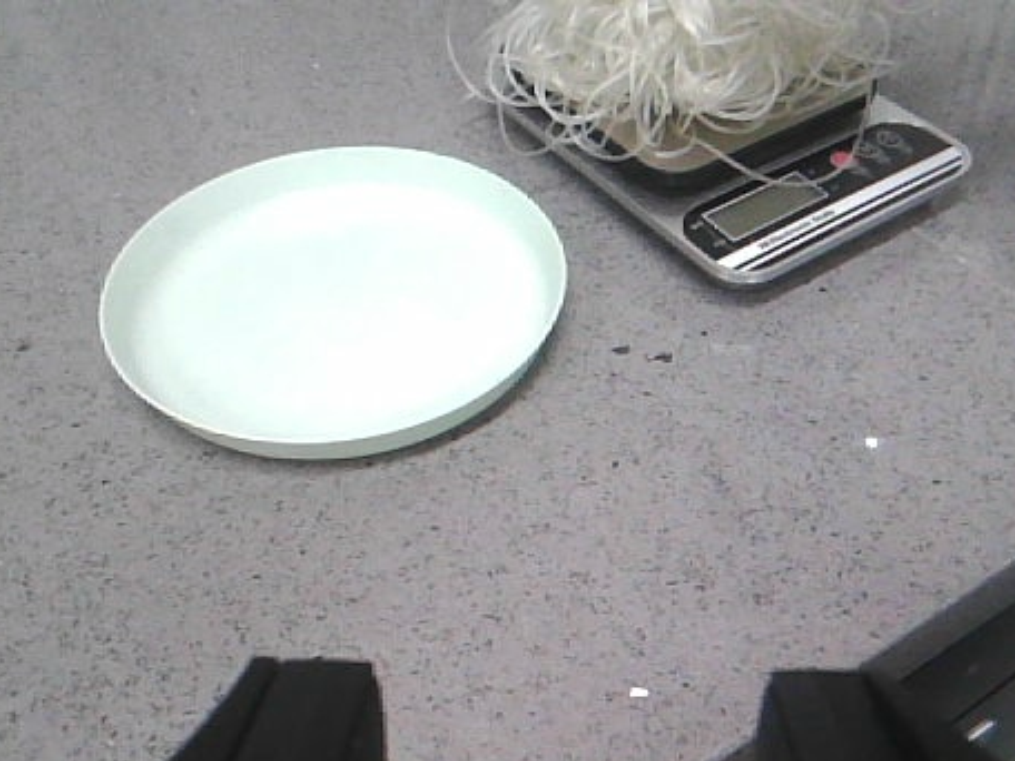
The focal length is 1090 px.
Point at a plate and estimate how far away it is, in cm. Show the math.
Pixel: (332, 301)
Edge pixels: (101, 302), (559, 302)
Size in pixels = 559 - 101 = 458 px
True size ≈ 18.0 cm
Depth = focal length × true size / size in pixels = 1090 × 18.0 / 458 = 42.8 cm
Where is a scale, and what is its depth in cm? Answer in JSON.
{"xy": [866, 161], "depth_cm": 48.9}
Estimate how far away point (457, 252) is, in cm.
47.3
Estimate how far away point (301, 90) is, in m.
0.574
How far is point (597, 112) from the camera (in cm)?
48.4
